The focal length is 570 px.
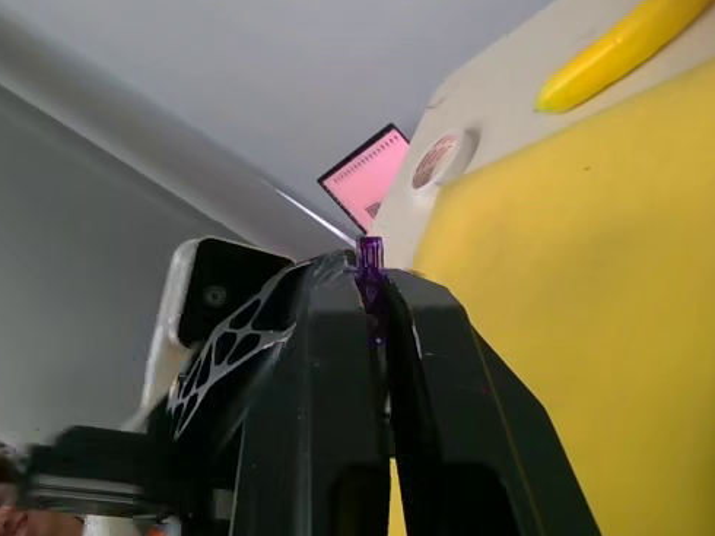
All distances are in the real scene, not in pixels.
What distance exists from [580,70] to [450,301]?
48.7 cm

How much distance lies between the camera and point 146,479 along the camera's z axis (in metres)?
0.122

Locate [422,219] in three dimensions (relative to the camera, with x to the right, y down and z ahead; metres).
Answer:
(0.072, -0.053, 0.652)

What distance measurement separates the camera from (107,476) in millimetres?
122

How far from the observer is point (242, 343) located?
0.395 feet

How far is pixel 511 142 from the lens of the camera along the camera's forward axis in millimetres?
585

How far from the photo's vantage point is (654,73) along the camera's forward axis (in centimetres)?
45.1

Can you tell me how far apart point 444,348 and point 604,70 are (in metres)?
0.490

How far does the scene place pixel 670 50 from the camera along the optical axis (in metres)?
0.449

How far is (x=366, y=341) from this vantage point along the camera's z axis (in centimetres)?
7.0

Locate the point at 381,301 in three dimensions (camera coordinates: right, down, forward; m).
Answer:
(0.003, 0.005, 0.088)

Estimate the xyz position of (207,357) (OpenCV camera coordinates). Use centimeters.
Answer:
(-3.6, 2.1, 13.6)

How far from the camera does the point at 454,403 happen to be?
6.5 centimetres

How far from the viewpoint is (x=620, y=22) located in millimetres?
474

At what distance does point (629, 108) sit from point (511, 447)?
407 millimetres

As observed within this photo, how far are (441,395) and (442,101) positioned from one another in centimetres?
79.4
